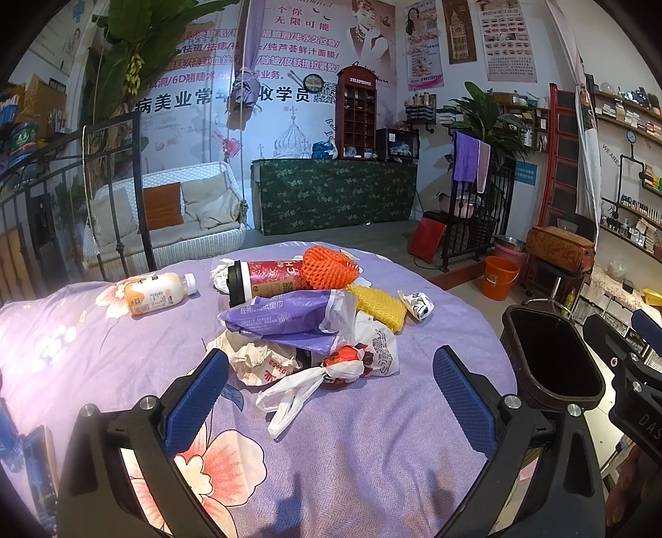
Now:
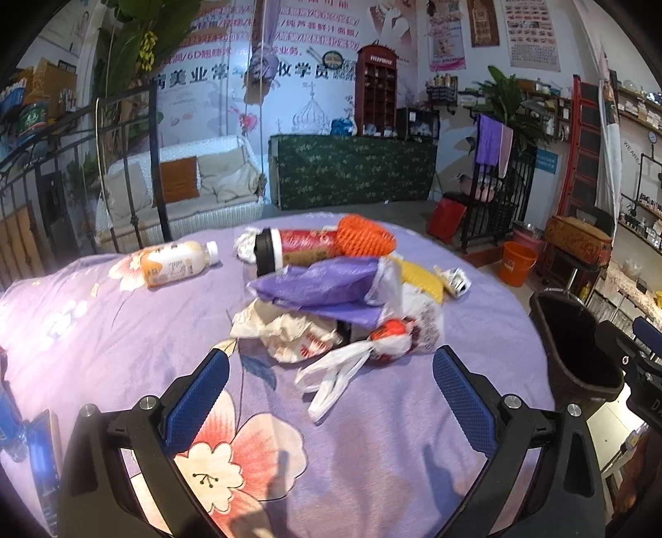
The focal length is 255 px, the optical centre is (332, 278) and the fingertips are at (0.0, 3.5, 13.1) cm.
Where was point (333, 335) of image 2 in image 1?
[292, 361]
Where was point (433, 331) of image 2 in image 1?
[386, 356]
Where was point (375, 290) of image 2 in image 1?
[328, 320]
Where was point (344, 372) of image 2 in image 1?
[299, 395]
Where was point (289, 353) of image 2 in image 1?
[254, 378]
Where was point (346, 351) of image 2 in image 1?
[300, 376]
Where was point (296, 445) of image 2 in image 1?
[257, 458]
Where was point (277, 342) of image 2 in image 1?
[244, 367]
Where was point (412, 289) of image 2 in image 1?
[365, 317]
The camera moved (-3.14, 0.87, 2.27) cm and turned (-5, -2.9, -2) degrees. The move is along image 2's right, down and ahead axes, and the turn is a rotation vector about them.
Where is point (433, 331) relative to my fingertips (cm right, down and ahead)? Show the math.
Match in image 1: (386, 356)
Lens distortion: too large to triangulate
Estimated depth: about 22.3 cm
Right of the camera: about 9.5 cm
Down from the camera: about 5.0 cm
Offset = (right, down, depth) - fingertips = (9.5, 5.0, 22.3) - (0.0, 3.5, 13.1) = (9.5, 1.5, 9.2) cm
Between the fingers? no
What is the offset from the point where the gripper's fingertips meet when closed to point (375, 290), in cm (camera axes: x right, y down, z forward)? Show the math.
Match in image 1: (328, 320)
Lens distortion: small
Corrected for the turn = (328, 320) rotated by (5, 2.9, 2) degrees = (340, 297)
Parallax in x = 340 - 375 = -35 px
Pixels from centre = 340 - 332 = 8 px
Depth = (focal length * move right - pixels from centre * move ahead) / parallax = (255 * (-3.14) - 8 * 2.27) / (-35) = (-800.7 - 18.16) / (-35) = -818.86 / (-35) = 23.4 cm
Right of the camera: about 4.1 cm
Down from the camera: about 1.1 cm
Offset = (right, down, depth) - fingertips = (4.1, 1.1, 23.4) - (0.0, 3.5, 13.1) = (4.1, -2.4, 10.3) cm
Between the fingers? no
